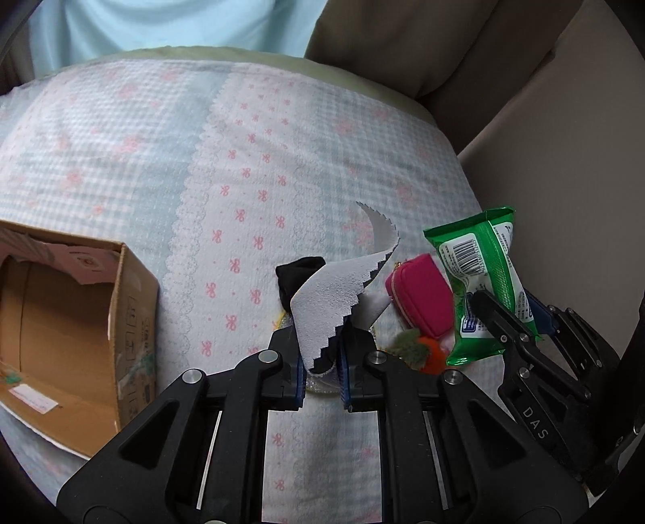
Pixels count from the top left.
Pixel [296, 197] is 0.00 metres above the bed.
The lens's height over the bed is 0.26 metres.
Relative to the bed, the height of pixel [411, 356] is 0.05 metres.
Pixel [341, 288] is 0.18 metres above the bed.
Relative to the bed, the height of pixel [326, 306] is 0.17 metres.
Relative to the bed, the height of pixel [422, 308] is 0.04 metres.
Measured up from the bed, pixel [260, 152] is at 0.00 metres.
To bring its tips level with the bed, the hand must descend 0.13 metres.
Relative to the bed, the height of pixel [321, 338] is 0.18 metres.
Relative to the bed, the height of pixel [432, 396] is 0.20 metres.
